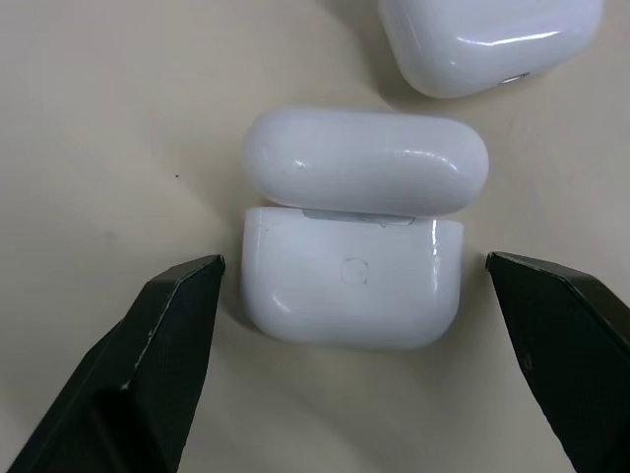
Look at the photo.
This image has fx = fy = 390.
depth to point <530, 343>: 0.08 meters.
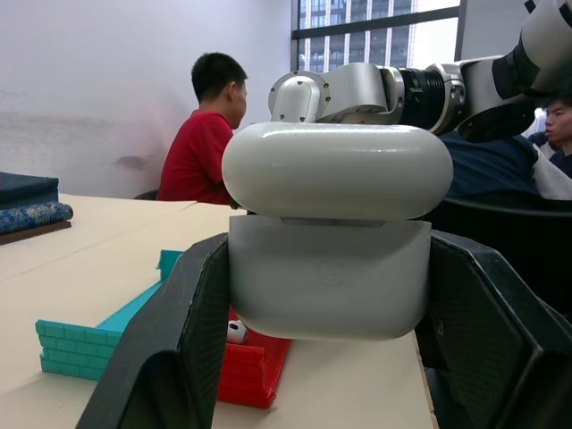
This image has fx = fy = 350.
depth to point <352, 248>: 0.08 meters.
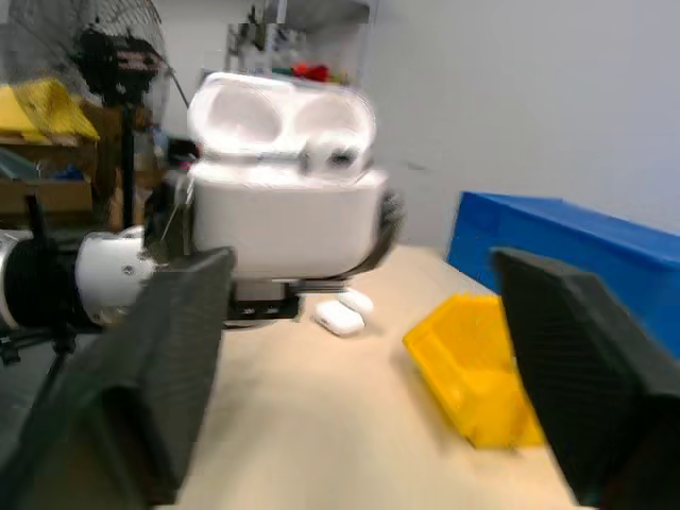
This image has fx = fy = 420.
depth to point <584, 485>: 0.07 meters.
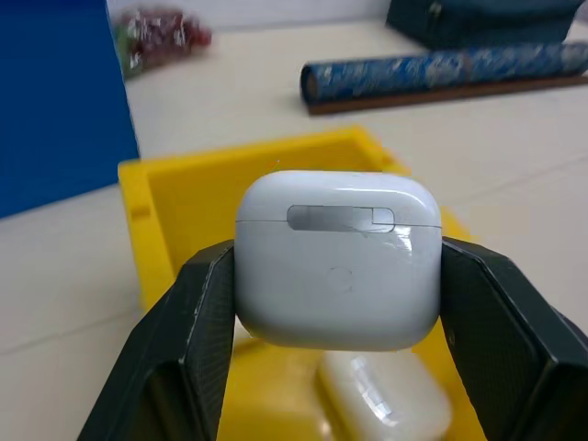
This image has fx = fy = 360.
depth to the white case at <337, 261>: 0.09 meters.
